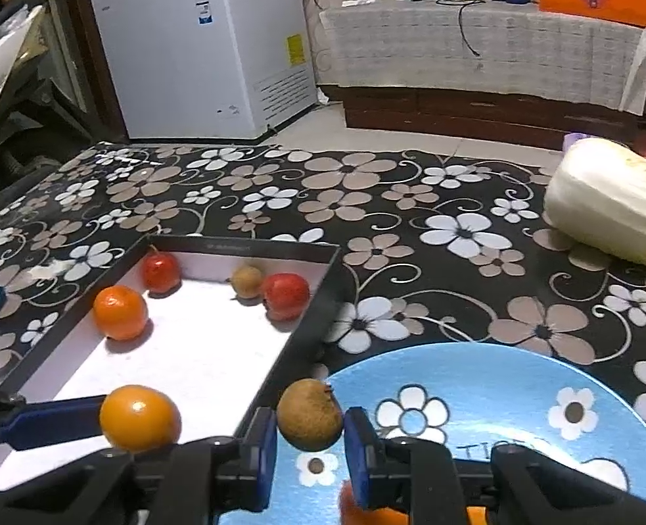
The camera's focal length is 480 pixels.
1. Distance, the brown fruit seen at column 309, row 412 to the blue plate seen at column 497, row 396? Report lengths in centimetres. A rough figure will do.
15cm
2. Distance, pixel column 226, row 154 to pixel column 355, row 170? Report lengths in centimetres. A rough figure will do.
19cm
3. Distance, pixel column 628, row 43 to pixel column 338, row 419? Report lengths in centimetres. A rough figure will do.
166cm
4. Distance, pixel column 436, row 56 to pixel column 240, row 24? Report lengths in centimetres. A rough figure will do.
75cm
5. Check the photo: how much farther is pixel column 240, row 24 than the brown fruit seen at column 309, row 412? Report lengths in centimetres. A rough figure will do.
159cm
6. Ranking pixel column 39, row 66 and the blue plate seen at column 497, row 396 by distance from the camera, which comes out farther?
pixel column 39, row 66
7. Pixel column 355, row 170 is how far from the camera? Report lengths in centimetres. A rough figure will do.
54cm
8. Estimate the distance from the camera to pixel column 338, row 419. Report lengths in centimetres. A rough figure will do.
14cm
